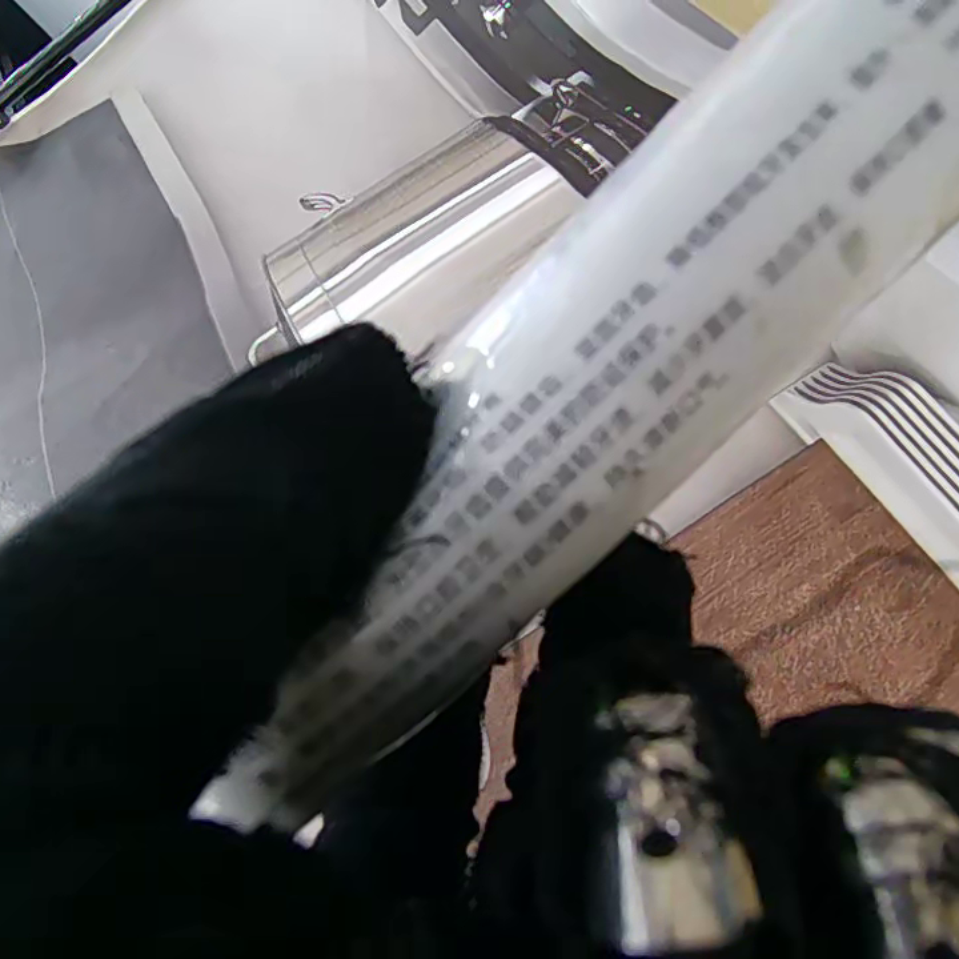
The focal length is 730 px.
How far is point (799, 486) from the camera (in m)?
0.412
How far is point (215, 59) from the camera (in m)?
0.735
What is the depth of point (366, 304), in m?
0.564
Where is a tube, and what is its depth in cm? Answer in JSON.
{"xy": [877, 108], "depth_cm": 8.3}
